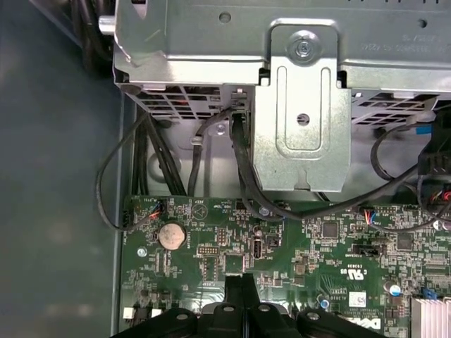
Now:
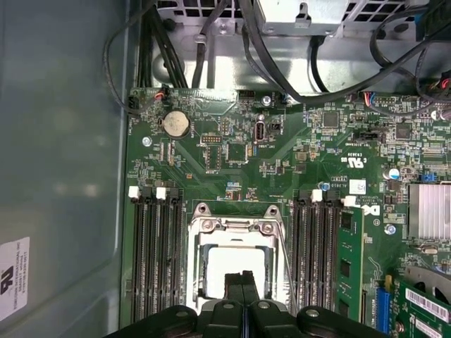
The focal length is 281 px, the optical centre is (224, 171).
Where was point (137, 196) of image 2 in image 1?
[131, 317]
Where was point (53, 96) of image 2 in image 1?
[41, 277]
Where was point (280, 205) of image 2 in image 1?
hidden
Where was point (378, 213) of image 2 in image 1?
[378, 327]
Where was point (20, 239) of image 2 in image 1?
out of view
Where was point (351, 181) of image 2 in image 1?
[351, 293]
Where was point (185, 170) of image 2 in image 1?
[181, 282]
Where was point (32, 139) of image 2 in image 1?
out of view
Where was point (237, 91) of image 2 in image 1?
[235, 200]
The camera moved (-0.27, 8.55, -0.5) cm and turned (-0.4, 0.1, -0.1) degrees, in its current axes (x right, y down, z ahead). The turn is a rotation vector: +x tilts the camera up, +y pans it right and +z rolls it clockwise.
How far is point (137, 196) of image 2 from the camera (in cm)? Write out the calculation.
Same point in image 1: (131, 317)
Lens distortion: small
Without the rotation = (131, 317) rotated by (0.4, -0.1, 0.1) degrees = (131, 314)
Disparity in y = 314 - 196 = 118 px
Pixels from centre = 314 - 171 = 143 px
Depth = (focal length * move down - pixels from centre * move ahead) / disparity = (281 * 8.55 - 143 * (-0.5)) / 118 = (2402.55 - (-71.5)) / 118 = 2474.05 / 118 = 21.0 cm
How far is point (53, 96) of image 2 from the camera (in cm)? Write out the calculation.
Same point in image 1: (41, 277)
Lens distortion: small
Without the rotation = (41, 277) rotated by (0.4, -0.1, 0.1) degrees = (41, 275)
Disparity in y = 275 - 96 = 179 px
Pixels from centre = 275 - 171 = 104 px
Depth = (focal length * move down - pixels from centre * move ahead) / disparity = (281 * 8.55 - 104 * (-0.5)) / 179 = (2402.55 - (-52)) / 179 = 2454.55 / 179 = 13.7 cm
